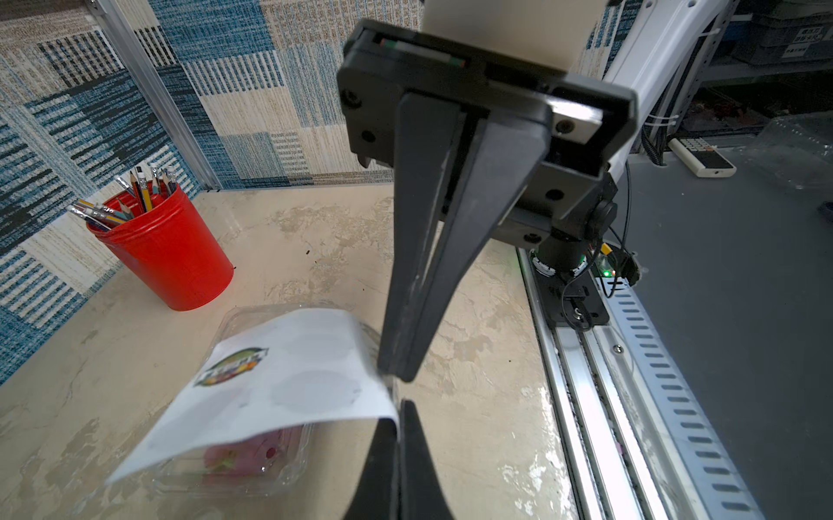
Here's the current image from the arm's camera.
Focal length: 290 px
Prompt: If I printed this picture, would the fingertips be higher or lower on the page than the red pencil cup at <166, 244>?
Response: Lower.

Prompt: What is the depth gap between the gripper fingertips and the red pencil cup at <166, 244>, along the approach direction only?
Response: 28.5 centimeters.

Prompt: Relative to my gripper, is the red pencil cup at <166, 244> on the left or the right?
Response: Left.

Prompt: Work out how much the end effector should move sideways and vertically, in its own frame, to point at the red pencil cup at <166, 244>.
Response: 31.0 centimeters to the left, 7.8 centimeters down.

